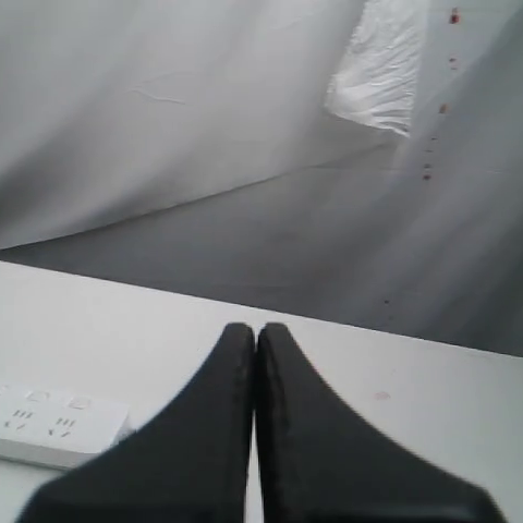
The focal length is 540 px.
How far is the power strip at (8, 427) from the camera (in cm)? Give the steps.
Real span ≈ 7.1 cm
Opposite edges: (3, 457), (17, 385)
Span in pixels = sqrt((17 - 3)^2 + (457 - 385)^2) = 73 px
Distance = focal length * real span / span in pixels = 540 * 7.1 / 73 = 52.5 cm
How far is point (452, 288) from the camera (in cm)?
92.8
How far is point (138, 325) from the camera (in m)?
0.681
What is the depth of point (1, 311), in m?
0.691
